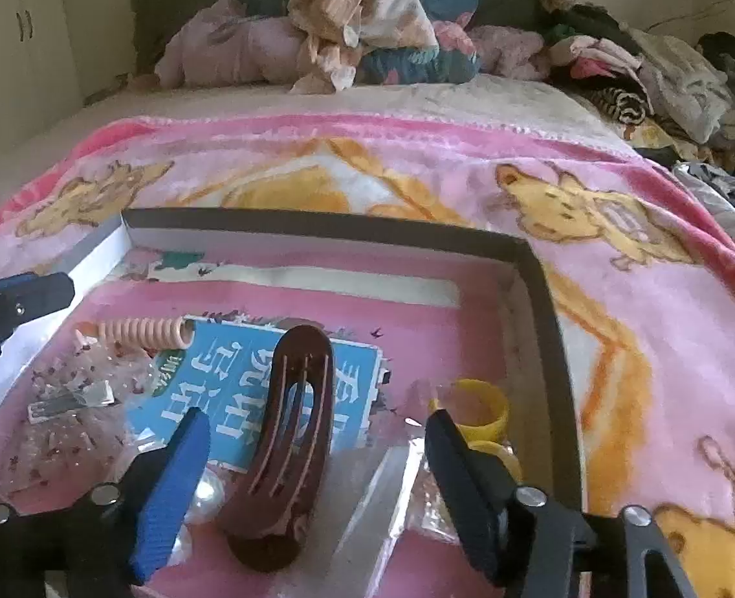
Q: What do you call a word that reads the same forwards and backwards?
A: A palindrome
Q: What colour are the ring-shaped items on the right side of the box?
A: Yellow
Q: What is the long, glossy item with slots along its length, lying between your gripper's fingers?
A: A hair clip
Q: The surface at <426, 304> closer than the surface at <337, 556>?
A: nope
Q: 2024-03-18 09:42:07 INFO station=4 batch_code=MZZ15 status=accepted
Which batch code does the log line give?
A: MZZ15
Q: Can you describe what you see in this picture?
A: Your gripper is over an open box of small items, including a hair clip and clear plastic packets, on a bed with a patterned pink blanket and piles of fabric behind it.
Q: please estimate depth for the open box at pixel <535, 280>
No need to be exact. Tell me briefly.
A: Close to 8 inches.
